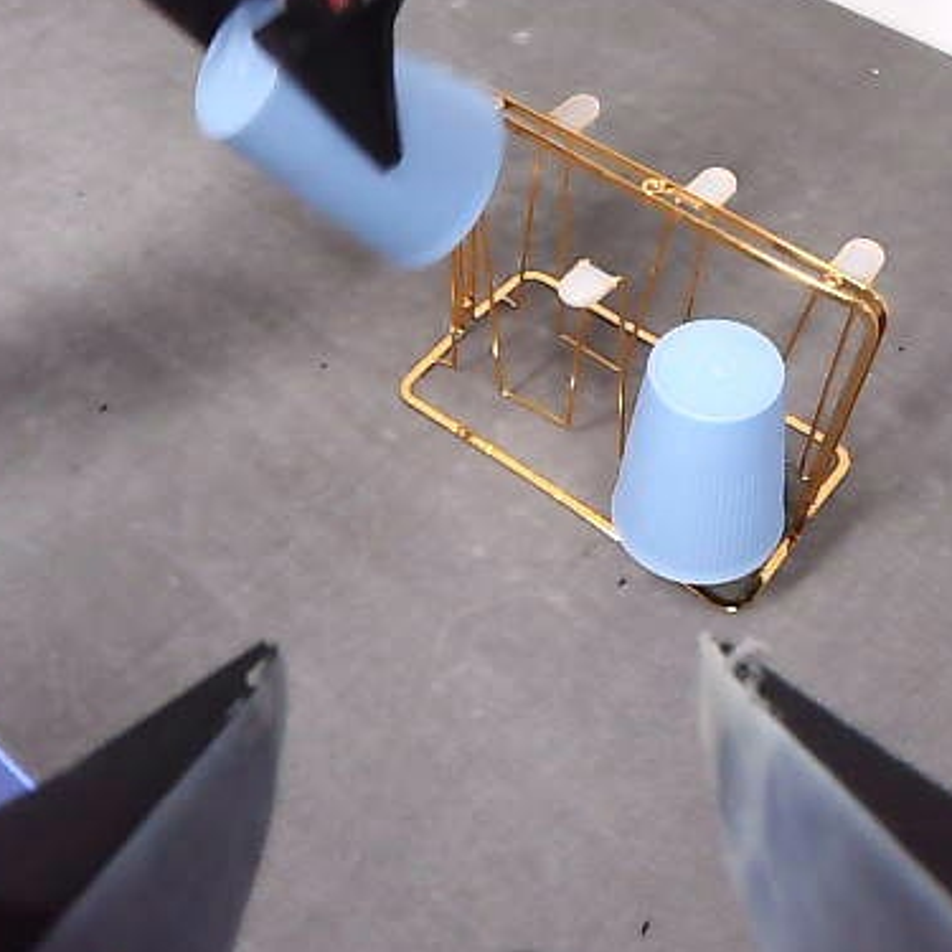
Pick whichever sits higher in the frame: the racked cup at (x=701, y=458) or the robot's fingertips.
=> the racked cup at (x=701, y=458)
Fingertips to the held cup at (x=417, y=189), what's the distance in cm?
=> about 36.8 cm
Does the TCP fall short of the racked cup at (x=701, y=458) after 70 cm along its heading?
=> no
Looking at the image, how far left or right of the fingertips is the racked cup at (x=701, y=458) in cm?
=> right by 7.8 cm
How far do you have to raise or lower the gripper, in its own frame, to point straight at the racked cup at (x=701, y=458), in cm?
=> down by 9.8 cm
